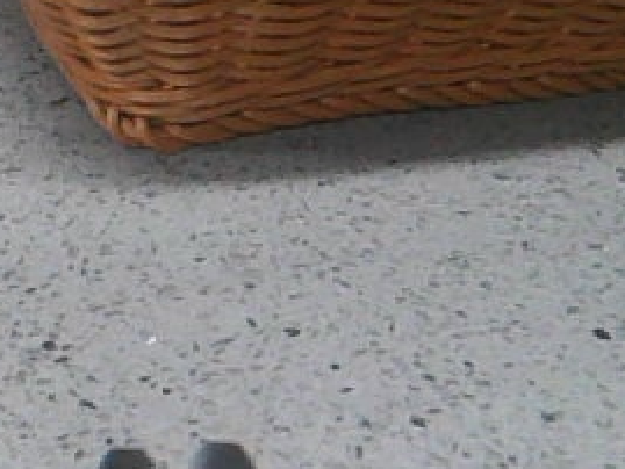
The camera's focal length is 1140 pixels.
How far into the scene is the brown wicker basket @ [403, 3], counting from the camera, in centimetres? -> 24.2 centimetres
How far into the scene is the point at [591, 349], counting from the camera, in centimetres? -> 22.2 centimetres
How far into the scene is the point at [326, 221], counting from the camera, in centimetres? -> 24.5 centimetres
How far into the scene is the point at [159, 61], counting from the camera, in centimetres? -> 23.7 centimetres
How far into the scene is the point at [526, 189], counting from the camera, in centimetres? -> 26.7 centimetres
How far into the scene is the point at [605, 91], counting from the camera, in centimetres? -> 31.3 centimetres
